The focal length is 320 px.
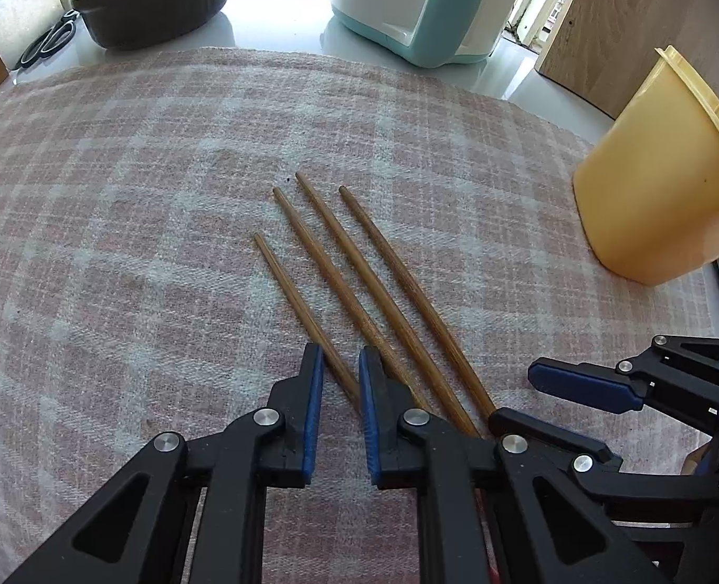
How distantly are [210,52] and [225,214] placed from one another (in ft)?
0.522

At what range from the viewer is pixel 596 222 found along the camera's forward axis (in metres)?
0.174

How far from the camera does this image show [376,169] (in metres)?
0.164

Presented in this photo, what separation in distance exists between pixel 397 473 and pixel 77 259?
167 mm

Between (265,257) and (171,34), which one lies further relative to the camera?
(171,34)

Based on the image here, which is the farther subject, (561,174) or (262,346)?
(561,174)

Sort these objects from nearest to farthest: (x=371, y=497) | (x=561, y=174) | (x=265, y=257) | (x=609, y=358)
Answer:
(x=371, y=497)
(x=265, y=257)
(x=609, y=358)
(x=561, y=174)

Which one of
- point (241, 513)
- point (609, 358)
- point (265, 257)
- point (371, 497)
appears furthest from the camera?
point (609, 358)

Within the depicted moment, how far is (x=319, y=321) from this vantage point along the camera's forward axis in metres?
0.133

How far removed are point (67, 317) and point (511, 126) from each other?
0.310m

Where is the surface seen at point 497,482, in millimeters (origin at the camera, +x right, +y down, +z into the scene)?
(35, 48, 65)

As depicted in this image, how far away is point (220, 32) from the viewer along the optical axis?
19.5cm

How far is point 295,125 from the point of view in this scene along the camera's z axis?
165 mm

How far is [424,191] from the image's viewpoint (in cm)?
16.6

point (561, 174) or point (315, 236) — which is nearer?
point (315, 236)

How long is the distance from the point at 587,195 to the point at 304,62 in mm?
224

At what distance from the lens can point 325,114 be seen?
17.2 cm

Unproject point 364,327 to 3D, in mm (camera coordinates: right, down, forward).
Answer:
(2, 15, 134)

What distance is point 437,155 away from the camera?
0.177 meters

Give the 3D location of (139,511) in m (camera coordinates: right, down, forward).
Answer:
(-0.043, 0.046, 0.042)

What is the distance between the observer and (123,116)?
0.478 feet

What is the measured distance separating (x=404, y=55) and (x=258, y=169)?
0.155 meters

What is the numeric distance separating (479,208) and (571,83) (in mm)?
305
